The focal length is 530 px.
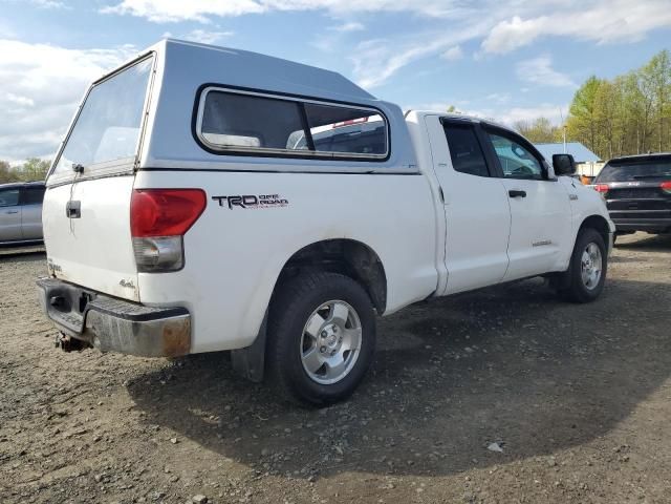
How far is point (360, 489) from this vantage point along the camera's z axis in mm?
2580

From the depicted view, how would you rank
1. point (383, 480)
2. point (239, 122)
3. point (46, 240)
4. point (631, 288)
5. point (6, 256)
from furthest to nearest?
point (6, 256), point (631, 288), point (46, 240), point (239, 122), point (383, 480)

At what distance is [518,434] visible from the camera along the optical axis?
3051 mm

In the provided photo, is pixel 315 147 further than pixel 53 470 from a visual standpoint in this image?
Yes

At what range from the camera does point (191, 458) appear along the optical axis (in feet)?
9.53

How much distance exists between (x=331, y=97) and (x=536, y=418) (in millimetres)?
2464

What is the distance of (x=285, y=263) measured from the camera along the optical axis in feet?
10.4

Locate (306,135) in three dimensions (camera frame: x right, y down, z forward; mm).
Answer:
(-188, -754, 3439)

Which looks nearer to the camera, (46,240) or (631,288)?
(46,240)

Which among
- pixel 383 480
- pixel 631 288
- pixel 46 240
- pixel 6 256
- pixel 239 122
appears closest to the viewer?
pixel 383 480

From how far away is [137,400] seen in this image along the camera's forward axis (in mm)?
3668

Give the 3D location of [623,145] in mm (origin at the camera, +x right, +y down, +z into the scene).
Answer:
(30887, -11421, 56750)

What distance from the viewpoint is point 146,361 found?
438 cm

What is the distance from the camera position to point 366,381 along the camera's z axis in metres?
3.83

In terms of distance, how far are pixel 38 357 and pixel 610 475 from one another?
174 inches

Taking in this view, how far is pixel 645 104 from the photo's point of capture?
2074 inches

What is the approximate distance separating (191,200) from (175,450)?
1427 millimetres

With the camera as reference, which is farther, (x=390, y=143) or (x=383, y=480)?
(x=390, y=143)

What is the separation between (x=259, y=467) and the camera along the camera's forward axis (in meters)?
2.79

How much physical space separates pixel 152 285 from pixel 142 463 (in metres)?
1.00

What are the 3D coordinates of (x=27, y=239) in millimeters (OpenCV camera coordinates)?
(-7179, -281, 12336)

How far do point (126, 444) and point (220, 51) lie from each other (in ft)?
7.73

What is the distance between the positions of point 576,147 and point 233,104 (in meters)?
61.1
